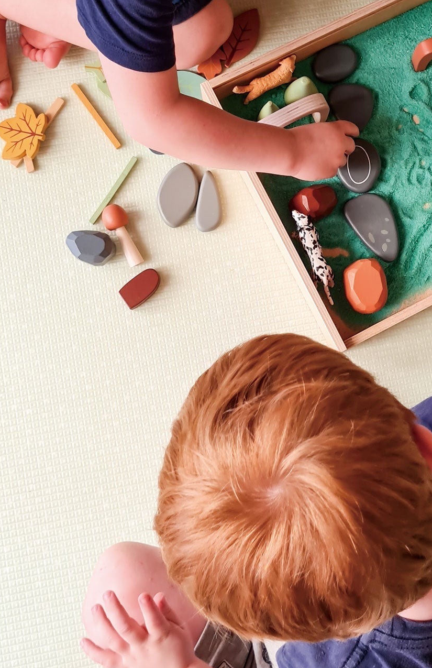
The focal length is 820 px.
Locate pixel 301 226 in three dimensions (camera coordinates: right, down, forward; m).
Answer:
(0.09, -0.11, 0.83)

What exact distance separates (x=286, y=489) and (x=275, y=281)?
506 mm

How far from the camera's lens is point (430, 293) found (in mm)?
833

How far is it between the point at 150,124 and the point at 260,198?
16cm

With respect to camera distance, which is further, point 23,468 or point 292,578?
point 23,468

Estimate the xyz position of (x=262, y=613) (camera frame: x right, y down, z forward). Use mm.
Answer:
(24, 139, 427)

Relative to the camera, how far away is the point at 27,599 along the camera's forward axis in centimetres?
88

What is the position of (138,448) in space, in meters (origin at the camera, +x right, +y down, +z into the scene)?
(-0.08, 0.12, 0.89)

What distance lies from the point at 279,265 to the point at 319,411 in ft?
1.62

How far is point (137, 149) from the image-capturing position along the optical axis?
35.3 inches

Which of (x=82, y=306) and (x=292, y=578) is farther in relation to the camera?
(x=82, y=306)

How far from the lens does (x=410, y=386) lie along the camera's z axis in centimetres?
88

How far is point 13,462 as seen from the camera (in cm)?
89

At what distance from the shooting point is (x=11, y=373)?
0.90m

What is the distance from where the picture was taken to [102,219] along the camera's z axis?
897 millimetres

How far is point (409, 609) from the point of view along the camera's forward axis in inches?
21.1

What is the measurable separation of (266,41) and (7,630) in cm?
69

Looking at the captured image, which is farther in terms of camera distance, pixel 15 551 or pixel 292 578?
pixel 15 551

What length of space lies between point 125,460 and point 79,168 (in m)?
0.32

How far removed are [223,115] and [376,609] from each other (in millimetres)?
463

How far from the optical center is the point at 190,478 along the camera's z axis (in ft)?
1.43
